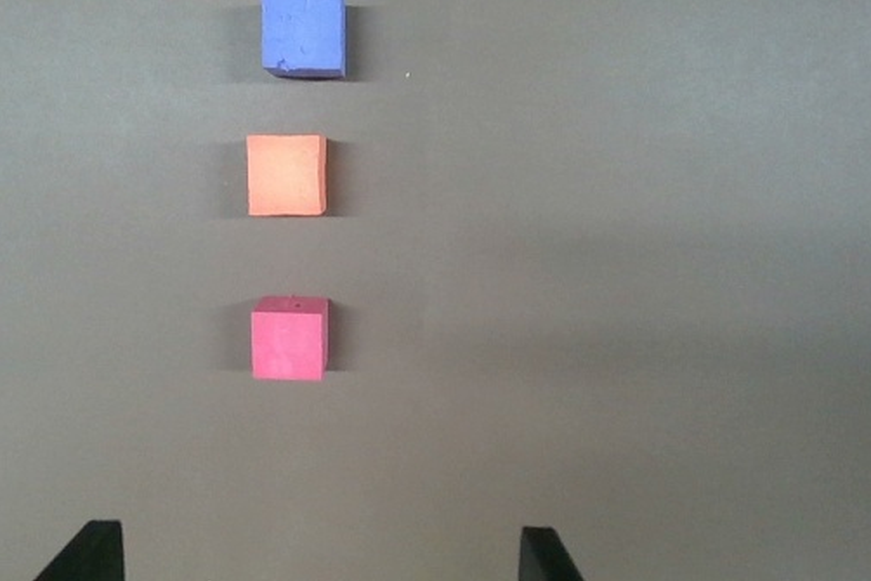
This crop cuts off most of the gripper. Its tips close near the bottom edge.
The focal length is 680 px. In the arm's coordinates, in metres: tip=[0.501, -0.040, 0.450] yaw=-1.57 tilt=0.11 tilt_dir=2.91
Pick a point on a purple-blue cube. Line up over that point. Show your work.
Purple-blue cube: at (302, 18)
Going straight down, the gripper lands at: (365, 283)
Gap right in the picture: about -0.044 m
Gap up in the picture: about 0.214 m
Picture right, in the arm's axes = (cos(yaw), sin(yaw)) = (cos(-1.57), sin(-1.57)) = (0.001, -1.000)
Picture up, in the arm's axes = (-sin(yaw), cos(yaw)) = (1.000, 0.001)
Move = gap right * picture right + gap up * picture up = -0.044 * (0.001, -1.000) + 0.214 * (1.000, 0.001) = (0.214, 0.044) m
Goal = tip + move = (0.501, -0.040) + (0.214, 0.044) = (0.715, 0.004) m
Distance to move = sqrt(0.214^2 + 0.044^2) = 0.218 m
Lined up to begin with (within 0.02 m)? 0.218 >= 0.02, so no
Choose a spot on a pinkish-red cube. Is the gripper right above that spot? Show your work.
Pinkish-red cube: at (287, 325)
Going straight down, the gripper lands at: (365, 283)
Gap right in the picture: about -0.065 m
Gap up in the picture: about -0.027 m
Picture right, in the arm's axes = (cos(yaw), sin(yaw)) = (cos(-1.57), sin(-1.57)) = (0.001, -1.000)
Picture up, in the arm's axes = (-sin(yaw), cos(yaw)) = (1.000, 0.001)
Move = gap right * picture right + gap up * picture up = -0.065 * (0.001, -1.000) + (-0.027) * (1.000, 0.001) = (-0.027, 0.065) m
Goal = tip + move = (0.501, -0.040) + (-0.027, 0.065) = (0.474, 0.025) m
Distance to move = sqrt((-0.027)^2 + 0.065^2) = 0.070 m
Lined up (within 0.02 m)? 0.070 >= 0.02, so no
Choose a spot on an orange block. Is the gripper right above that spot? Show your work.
Orange block: at (283, 163)
Going straight down, the gripper lands at: (365, 283)
Gap right in the picture: about -0.062 m
Gap up in the picture: about 0.105 m
Picture right, in the arm's axes = (cos(yaw), sin(yaw)) = (cos(-1.57), sin(-1.57)) = (0.001, -1.000)
Picture up, in the arm's axes = (-sin(yaw), cos(yaw)) = (1.000, 0.001)
Move = gap right * picture right + gap up * picture up = -0.062 * (0.001, -1.000) + 0.105 * (1.000, 0.001) = (0.105, 0.062) m
Goal = tip + move = (0.501, -0.040) + (0.105, 0.062) = (0.606, 0.022) m
Distance to move = sqrt(0.105^2 + 0.062^2) = 0.122 m
Lined up (within 0.02 m)? 0.122 >= 0.02, so no
